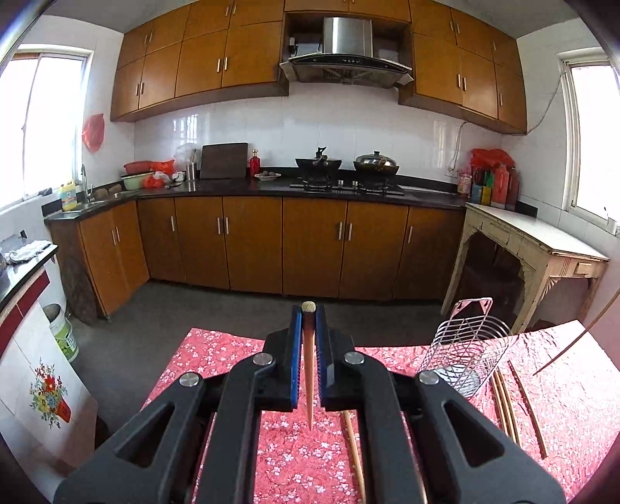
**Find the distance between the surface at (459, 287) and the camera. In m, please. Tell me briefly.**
Somewhere near 1.33 m.

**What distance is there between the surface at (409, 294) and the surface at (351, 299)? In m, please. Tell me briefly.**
About 0.42 m.

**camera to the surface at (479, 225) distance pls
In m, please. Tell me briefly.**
The depth is 1.09 m.

